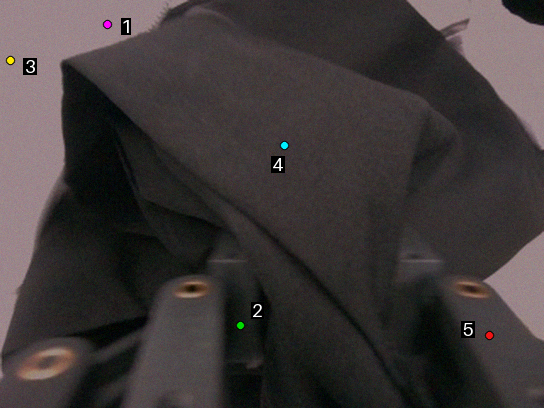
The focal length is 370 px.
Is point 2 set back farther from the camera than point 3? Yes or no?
no

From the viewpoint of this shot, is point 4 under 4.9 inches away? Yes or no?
yes

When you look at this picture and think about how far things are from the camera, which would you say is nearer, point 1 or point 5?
point 5

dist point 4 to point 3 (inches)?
9

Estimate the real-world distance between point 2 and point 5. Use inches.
2

